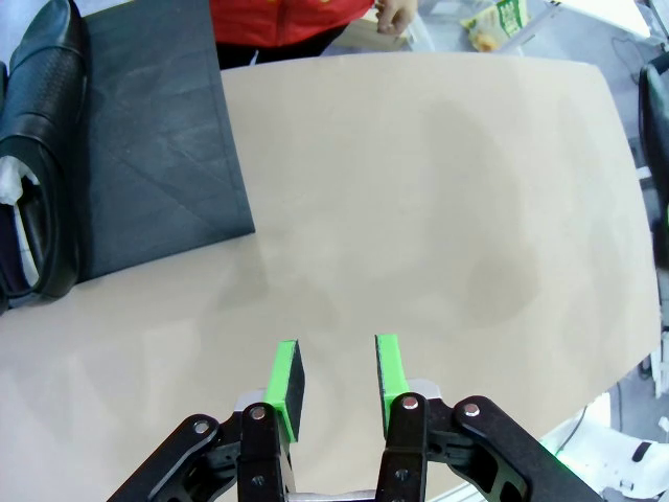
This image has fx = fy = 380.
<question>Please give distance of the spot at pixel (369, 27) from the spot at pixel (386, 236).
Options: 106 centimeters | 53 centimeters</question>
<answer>106 centimeters</answer>
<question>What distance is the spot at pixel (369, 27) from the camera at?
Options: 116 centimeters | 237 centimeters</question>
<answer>116 centimeters</answer>
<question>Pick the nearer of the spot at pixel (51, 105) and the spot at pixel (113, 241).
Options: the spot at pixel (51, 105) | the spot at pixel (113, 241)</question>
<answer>the spot at pixel (51, 105)</answer>
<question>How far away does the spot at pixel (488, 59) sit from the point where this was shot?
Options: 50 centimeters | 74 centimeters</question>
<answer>50 centimeters</answer>
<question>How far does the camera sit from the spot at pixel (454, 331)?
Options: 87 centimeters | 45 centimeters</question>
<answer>45 centimeters</answer>
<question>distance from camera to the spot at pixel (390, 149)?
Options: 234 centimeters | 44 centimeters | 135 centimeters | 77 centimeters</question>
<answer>44 centimeters</answer>
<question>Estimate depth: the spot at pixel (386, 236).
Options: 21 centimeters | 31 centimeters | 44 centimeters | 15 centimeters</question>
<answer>44 centimeters</answer>
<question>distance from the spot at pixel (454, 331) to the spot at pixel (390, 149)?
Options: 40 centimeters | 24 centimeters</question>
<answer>24 centimeters</answer>
